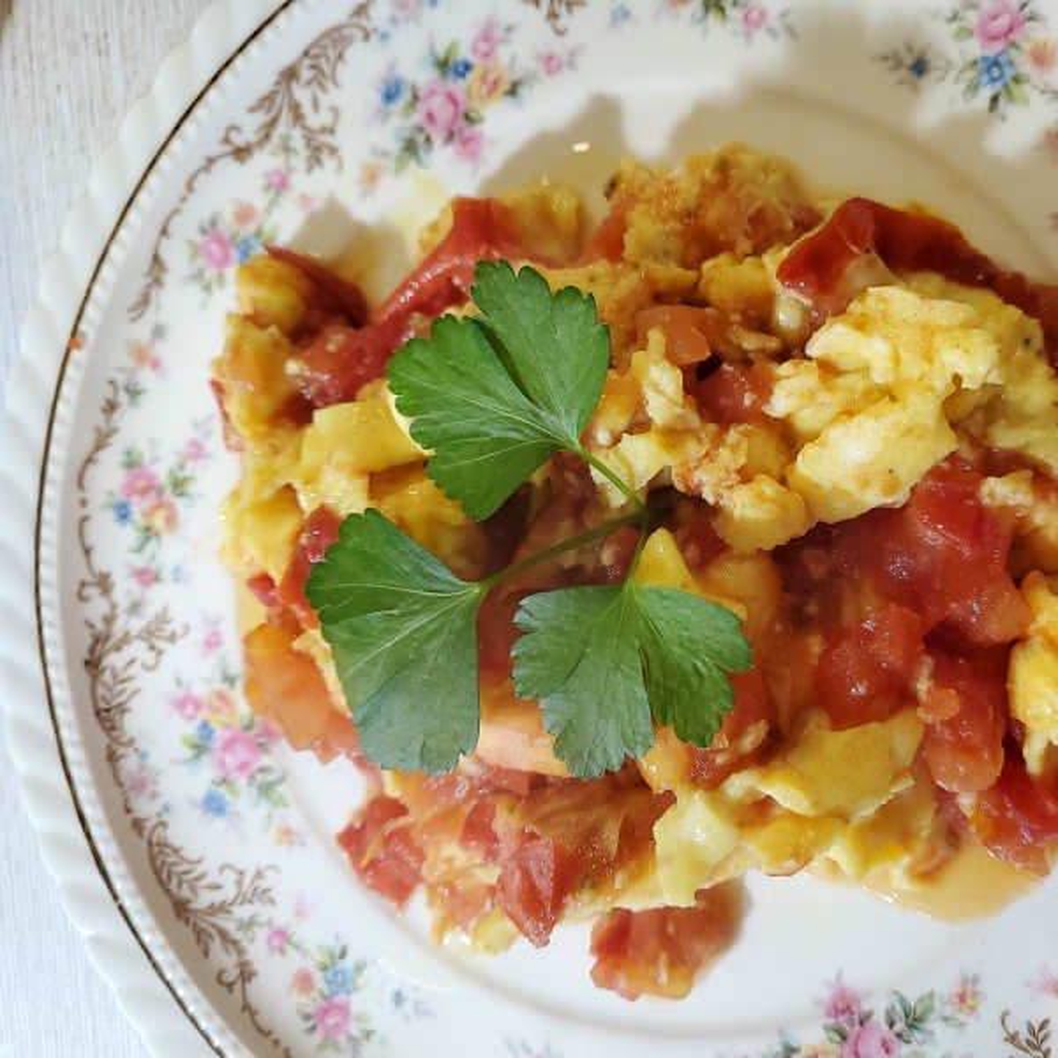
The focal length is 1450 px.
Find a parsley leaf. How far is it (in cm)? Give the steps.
Position in the image: (401, 644)
Endpoints: (358, 517), (439, 771)
Span in the image = √((439 - 358)² + (771 - 517)²) = 267 px
Physical span ≈ 3.6 cm
Depth = focal length × physical span / span in the image = 1450 × 3.6 / 267 = 19.6 cm
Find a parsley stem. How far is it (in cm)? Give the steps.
Position in the image: (565, 549)
Endpoints: (478, 584), (648, 521)
Span in the image = √((648 - 478)² + (584 - 521)²) = 181 px
Physical span ≈ 2.4 cm
Depth = focal length × physical span / span in the image = 1450 × 2.4 / 181 = 19.2 cm
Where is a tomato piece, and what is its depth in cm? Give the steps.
Position in the image: (409, 304)
Endpoints: (307, 399), (508, 212)
Span in the image = √((508 - 307)² + (399 - 212)²) = 275 px
Physical span ≈ 4.4 cm
Depth = focal length × physical span / span in the image = 1450 × 4.4 / 275 = 23.2 cm
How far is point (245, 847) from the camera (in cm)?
24.9
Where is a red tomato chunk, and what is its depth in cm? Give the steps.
Position in the image: (662, 946)
Endpoints: (591, 974), (737, 916)
Span in the image = √((737 - 591)² + (974 - 916)²) = 157 px
Physical span ≈ 2.5 cm
Depth = focal length × physical span / span in the image = 1450 × 2.5 / 157 = 23.1 cm
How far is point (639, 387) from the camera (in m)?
0.205
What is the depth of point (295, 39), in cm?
23.6
